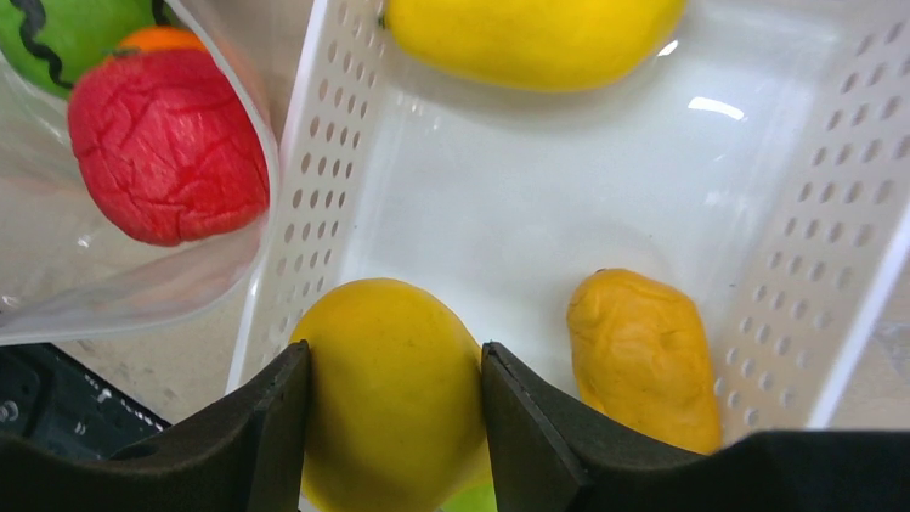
What's the range from the camera to the large red fruit located at x=168, y=151, in centimeters? Answer: 15.9 cm
Can I get the width of the large red fruit located at x=168, y=151, in centimeters? Answer: 5.4 cm
How far from the green striped fruit located at x=63, y=11 is the large red fruit located at x=168, y=151, in centimeters? Answer: 13.0 cm
What depth would a depth sensor at the camera report for the green striped fruit located at x=63, y=11, in centimeters? Answer: 22.9 cm
